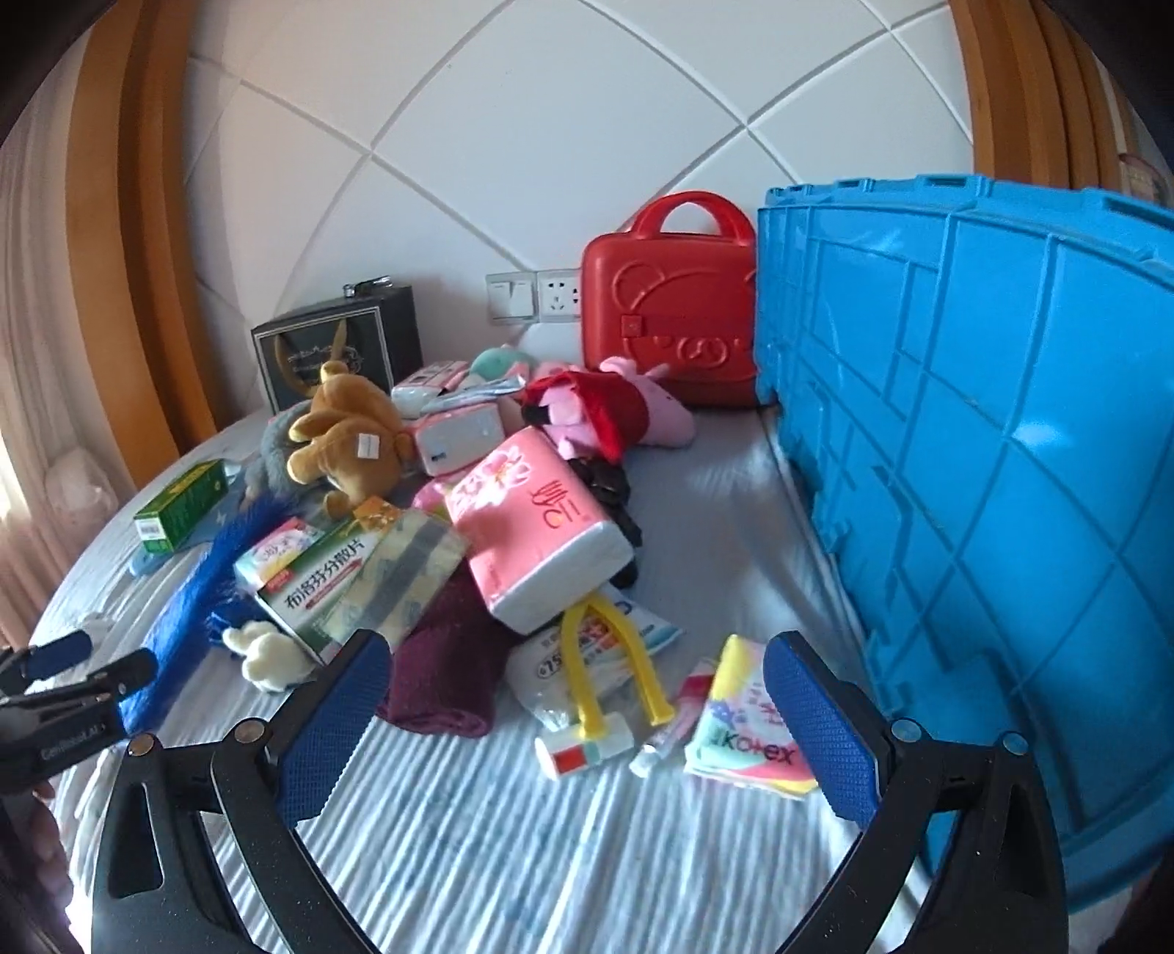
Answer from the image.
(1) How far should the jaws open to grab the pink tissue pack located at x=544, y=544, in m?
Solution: About 0.085 m
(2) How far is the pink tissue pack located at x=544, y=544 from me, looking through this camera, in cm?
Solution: About 24.9 cm
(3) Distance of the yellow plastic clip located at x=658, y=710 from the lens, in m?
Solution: About 0.229 m
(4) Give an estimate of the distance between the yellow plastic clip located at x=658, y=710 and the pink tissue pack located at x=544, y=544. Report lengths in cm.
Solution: About 11.3 cm
